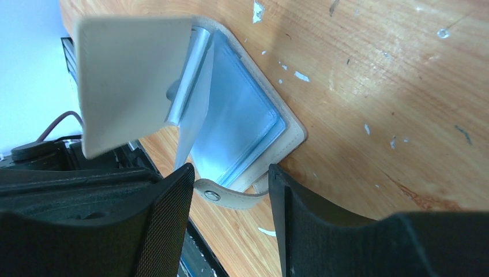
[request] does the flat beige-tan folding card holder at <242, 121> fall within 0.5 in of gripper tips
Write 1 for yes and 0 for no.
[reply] 0
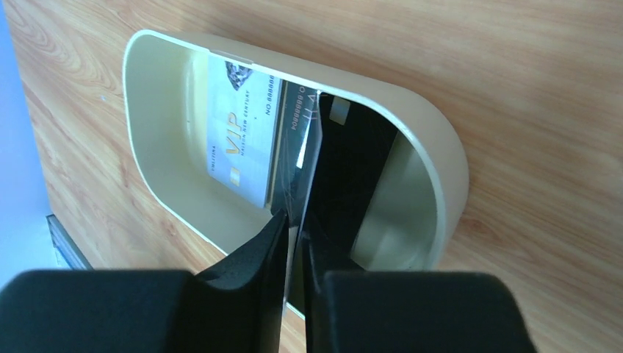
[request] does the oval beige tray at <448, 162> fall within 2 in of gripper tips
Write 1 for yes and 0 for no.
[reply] 0
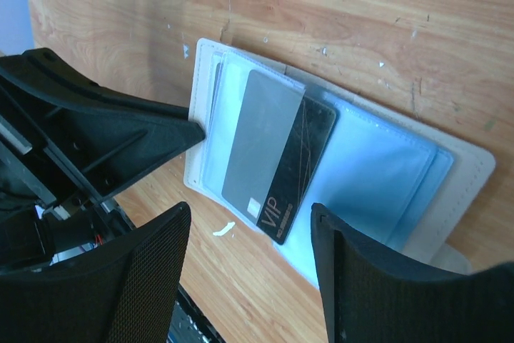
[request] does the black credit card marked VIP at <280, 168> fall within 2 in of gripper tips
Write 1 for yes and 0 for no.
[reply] 1
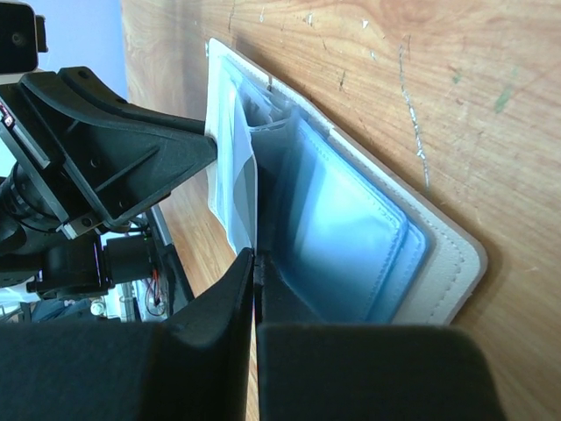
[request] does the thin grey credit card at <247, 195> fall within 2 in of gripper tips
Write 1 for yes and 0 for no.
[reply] 1
